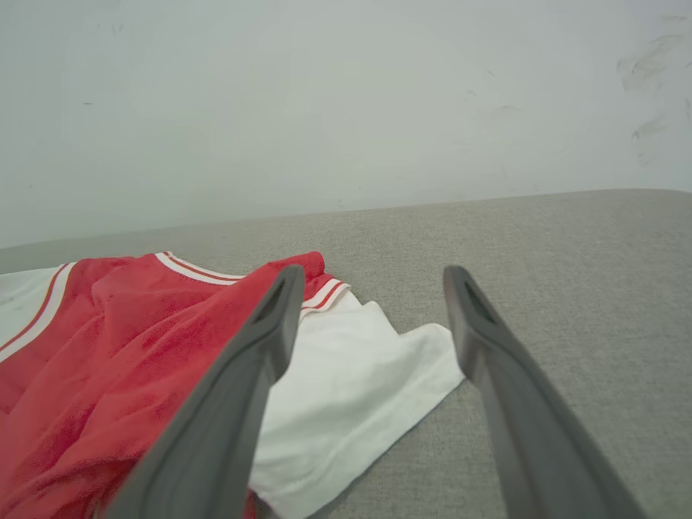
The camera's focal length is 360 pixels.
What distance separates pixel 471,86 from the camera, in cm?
48.0
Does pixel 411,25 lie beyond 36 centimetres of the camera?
yes
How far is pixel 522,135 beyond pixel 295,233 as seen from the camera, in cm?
11.3
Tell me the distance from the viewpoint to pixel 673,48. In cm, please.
41.3
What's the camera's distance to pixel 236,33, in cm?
48.7
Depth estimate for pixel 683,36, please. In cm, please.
40.4
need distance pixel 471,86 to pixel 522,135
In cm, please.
10.8
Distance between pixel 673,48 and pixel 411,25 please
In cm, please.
35.1
